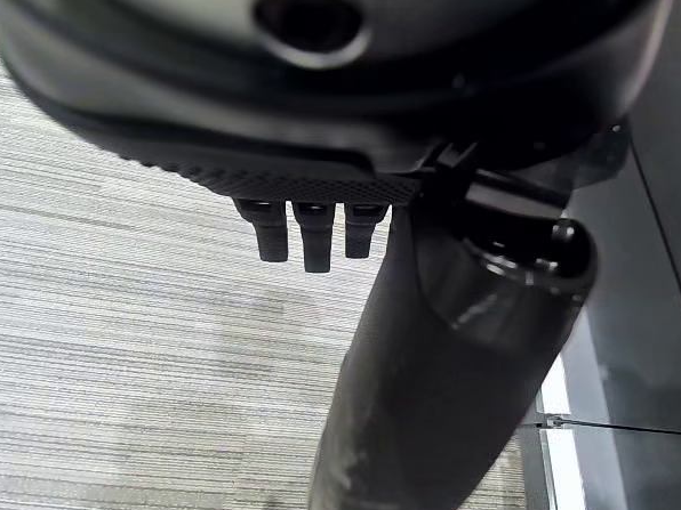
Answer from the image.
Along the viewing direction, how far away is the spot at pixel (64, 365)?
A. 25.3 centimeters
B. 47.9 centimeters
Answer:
B. 47.9 centimeters
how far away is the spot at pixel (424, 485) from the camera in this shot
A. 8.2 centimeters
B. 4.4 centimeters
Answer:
A. 8.2 centimeters
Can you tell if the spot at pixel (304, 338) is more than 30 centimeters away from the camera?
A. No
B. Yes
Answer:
B. Yes
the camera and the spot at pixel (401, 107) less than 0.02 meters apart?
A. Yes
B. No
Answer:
B. No
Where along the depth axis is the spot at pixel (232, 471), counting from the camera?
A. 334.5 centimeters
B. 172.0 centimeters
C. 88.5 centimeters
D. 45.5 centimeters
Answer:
D. 45.5 centimeters
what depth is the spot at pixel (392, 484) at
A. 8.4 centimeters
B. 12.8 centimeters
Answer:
A. 8.4 centimeters
